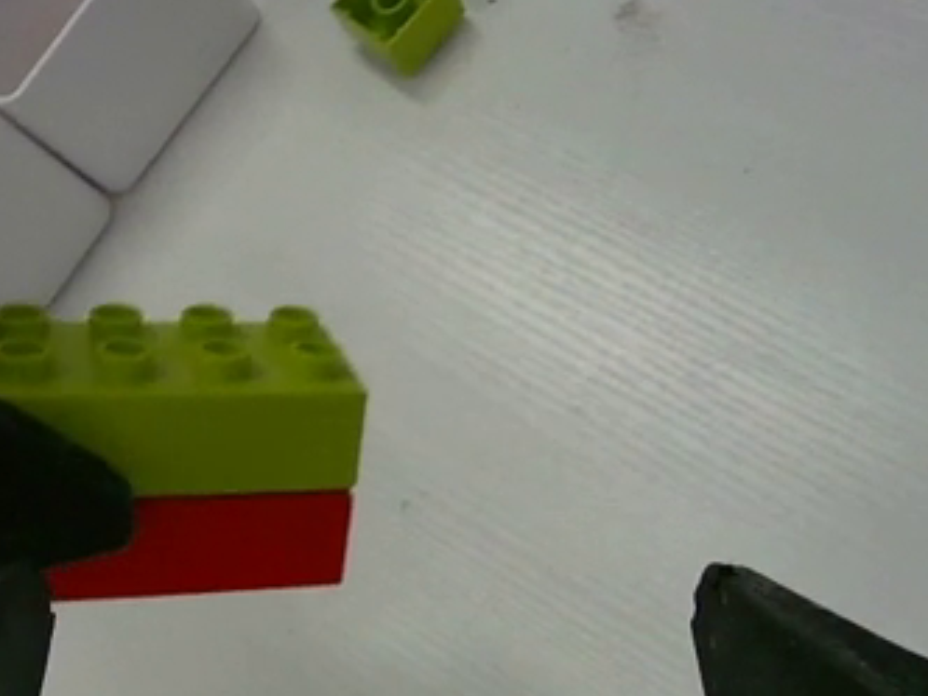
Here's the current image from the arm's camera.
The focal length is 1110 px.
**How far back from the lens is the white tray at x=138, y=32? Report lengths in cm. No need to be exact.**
38 cm

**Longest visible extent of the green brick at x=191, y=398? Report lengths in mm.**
57 mm

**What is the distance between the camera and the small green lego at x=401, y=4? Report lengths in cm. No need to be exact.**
37 cm

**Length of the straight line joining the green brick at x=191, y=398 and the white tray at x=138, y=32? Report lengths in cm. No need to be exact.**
24 cm

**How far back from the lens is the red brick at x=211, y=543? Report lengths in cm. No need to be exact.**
19 cm

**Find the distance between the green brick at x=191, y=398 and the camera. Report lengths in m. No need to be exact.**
0.18 m

